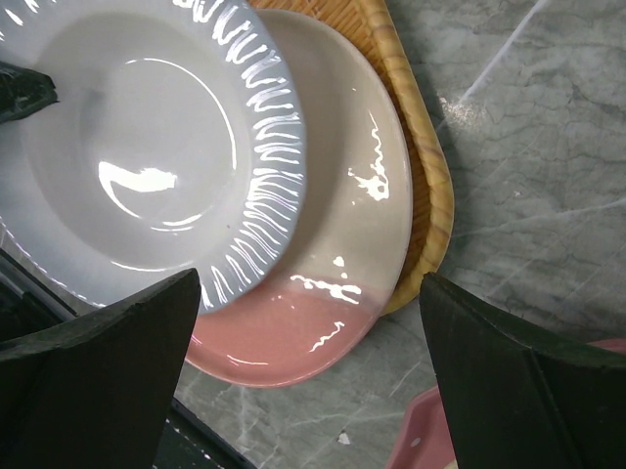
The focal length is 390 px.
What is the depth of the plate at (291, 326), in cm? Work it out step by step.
True size ≈ 17.5 cm
Opposite edges: (279, 385), (351, 45)
Apparent size = sqrt((351 - 279)^2 + (385 - 45)^2) = 348 px
Distance = focal length * true size / apparent size = 390 * 17.5 / 348 = 19.6 cm
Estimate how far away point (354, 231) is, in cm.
18.5
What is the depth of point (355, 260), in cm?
18.5
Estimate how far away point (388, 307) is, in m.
0.19
